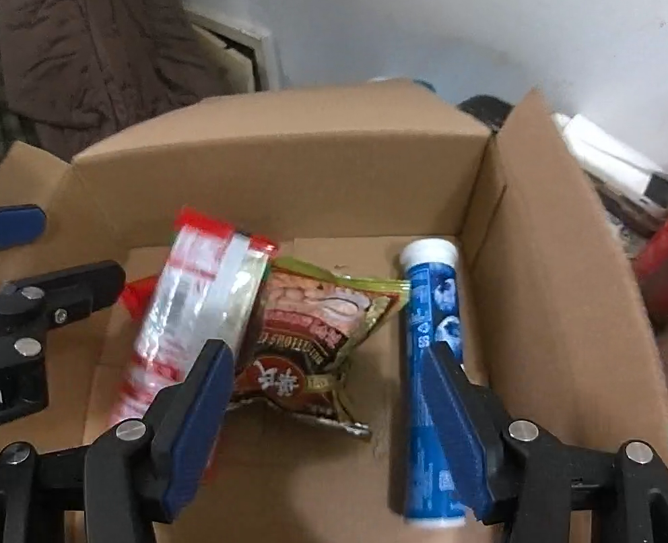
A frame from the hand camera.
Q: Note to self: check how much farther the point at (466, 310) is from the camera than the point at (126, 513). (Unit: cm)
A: ~17.6 centimetres
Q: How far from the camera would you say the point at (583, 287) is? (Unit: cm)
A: ~12.3 centimetres
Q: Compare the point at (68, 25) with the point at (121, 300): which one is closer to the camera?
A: The point at (121, 300)
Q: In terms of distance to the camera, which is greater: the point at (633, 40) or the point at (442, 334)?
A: The point at (633, 40)
